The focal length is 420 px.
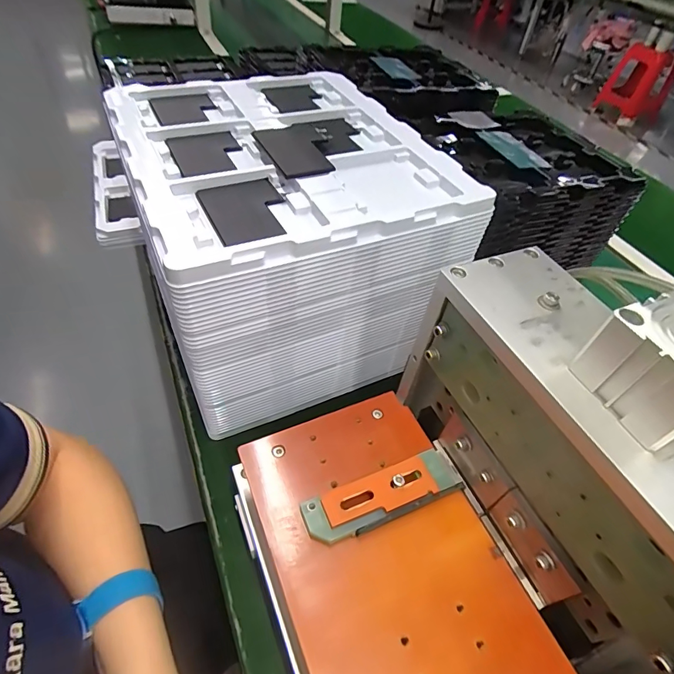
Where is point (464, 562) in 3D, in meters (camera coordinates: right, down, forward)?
(0.083, 0.147, 0.274)

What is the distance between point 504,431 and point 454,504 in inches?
3.09

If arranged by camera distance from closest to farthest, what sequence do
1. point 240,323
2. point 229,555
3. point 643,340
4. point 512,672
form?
point 643,340 → point 512,672 → point 240,323 → point 229,555

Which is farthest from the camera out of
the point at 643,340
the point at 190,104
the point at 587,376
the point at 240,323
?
the point at 190,104

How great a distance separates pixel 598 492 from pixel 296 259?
0.228 meters

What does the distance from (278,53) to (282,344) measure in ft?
2.759

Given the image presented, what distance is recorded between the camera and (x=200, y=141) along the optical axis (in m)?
0.417

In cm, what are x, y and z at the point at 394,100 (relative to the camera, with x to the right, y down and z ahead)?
(8.6, -35.4, 62.9)

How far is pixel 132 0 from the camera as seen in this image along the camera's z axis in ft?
4.280

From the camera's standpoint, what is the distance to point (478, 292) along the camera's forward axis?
0.817 ft

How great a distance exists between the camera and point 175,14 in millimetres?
1326

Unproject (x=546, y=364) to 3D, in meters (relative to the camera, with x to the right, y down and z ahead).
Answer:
(0.108, 0.014, 0.215)

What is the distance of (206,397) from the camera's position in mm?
378

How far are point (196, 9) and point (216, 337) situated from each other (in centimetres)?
150.6

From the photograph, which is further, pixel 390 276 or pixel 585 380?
pixel 390 276

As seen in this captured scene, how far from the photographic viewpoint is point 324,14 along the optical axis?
158.8 cm

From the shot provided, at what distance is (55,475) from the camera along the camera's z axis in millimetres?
322

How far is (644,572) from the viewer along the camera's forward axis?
0.613ft

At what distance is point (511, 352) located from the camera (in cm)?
22.4

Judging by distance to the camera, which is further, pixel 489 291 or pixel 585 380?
pixel 489 291

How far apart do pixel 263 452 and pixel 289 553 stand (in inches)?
2.86

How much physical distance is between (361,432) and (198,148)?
320mm
